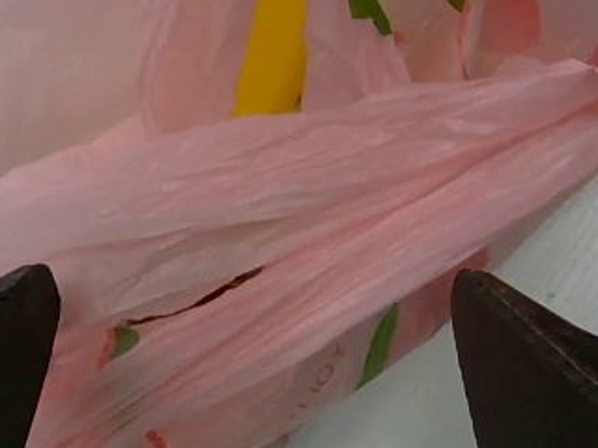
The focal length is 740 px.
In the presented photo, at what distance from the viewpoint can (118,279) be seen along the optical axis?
154 mm

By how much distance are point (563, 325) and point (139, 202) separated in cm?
8.5

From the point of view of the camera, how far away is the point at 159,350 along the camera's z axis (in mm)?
157

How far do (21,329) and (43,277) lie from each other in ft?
0.06

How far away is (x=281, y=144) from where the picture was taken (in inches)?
5.94

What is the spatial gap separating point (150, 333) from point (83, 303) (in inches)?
0.62

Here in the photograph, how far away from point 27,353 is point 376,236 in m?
0.07

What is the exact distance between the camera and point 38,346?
14.3cm

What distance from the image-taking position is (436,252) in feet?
0.49

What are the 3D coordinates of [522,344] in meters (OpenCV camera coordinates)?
(0.033, 0.018, 0.110)

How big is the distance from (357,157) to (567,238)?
21.4 cm

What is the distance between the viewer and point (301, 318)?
5.99 inches

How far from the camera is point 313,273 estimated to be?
0.15 meters

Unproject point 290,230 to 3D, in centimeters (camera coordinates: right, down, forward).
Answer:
(-0.2, 0.1, 15.2)

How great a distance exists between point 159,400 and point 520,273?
0.727 feet

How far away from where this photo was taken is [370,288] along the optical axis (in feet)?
0.49

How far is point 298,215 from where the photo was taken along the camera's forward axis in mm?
151

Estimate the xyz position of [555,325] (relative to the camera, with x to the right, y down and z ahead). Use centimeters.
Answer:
(3.9, 1.6, 11.4)
